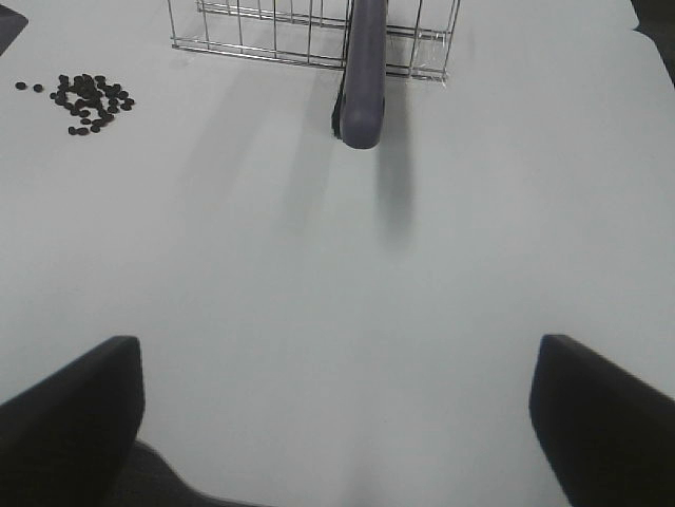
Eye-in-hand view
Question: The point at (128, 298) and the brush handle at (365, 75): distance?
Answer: 22.8 centimetres

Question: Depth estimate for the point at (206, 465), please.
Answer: 31.6 centimetres

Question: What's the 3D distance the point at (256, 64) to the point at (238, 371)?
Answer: 34.7 centimetres

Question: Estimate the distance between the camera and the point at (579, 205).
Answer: 46.2 centimetres

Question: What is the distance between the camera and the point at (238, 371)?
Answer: 35.2 centimetres

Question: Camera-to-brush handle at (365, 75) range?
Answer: 33.9 centimetres

